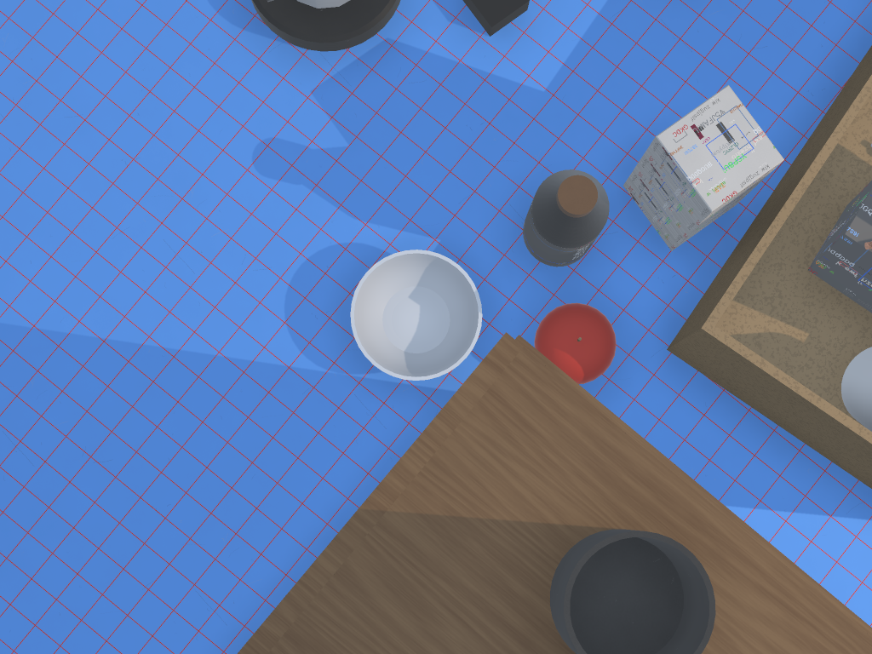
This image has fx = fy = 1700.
Tell me how far into the scene the bottle seen at 565,217 sits, measured from the camera.

1.29 m

pixel 622,625 vs the bowl seen at 415,315, which is further away

The bowl seen at 415,315

Is the separation between the box seen at 701,168 and the camera under 2 m? Yes or no?

Yes

Checking: how far is pixel 479,599 from my camera right now?

0.91 m

Looking at this photo, what's the depth of pixel 631,462?

0.92 m

The box seen at 701,168 to pixel 631,462, how far?

0.39 m

Compute the depth of pixel 342,591 in camera coordinates.

0.91 m

